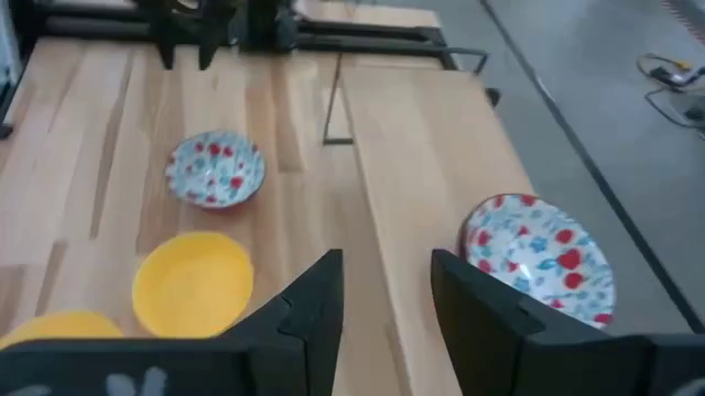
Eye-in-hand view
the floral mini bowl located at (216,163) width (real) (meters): 0.119
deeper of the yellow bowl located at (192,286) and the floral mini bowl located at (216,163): floral mini bowl
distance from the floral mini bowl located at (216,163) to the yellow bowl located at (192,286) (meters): 0.170
